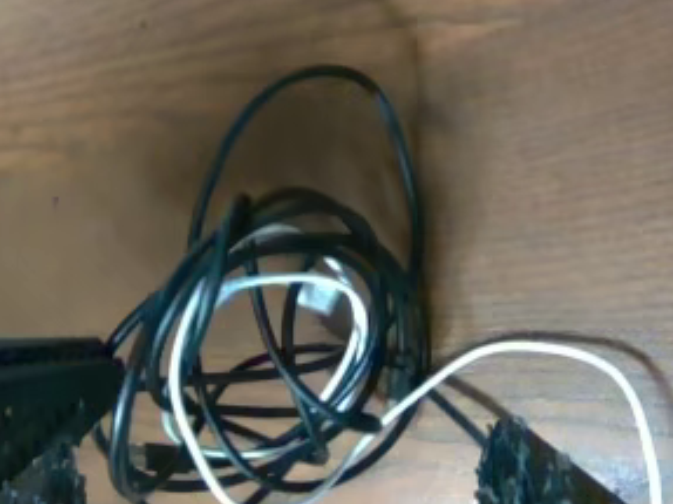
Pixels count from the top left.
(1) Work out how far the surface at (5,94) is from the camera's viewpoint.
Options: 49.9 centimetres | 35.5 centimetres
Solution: 49.9 centimetres
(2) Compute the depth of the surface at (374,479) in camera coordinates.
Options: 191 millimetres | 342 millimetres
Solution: 342 millimetres
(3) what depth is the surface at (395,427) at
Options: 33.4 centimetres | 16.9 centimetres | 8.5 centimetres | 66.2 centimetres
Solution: 33.4 centimetres
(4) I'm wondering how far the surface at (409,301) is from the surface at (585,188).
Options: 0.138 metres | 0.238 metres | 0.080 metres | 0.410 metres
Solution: 0.080 metres
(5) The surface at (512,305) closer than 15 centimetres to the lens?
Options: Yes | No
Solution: No
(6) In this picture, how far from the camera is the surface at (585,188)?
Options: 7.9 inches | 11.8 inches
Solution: 11.8 inches
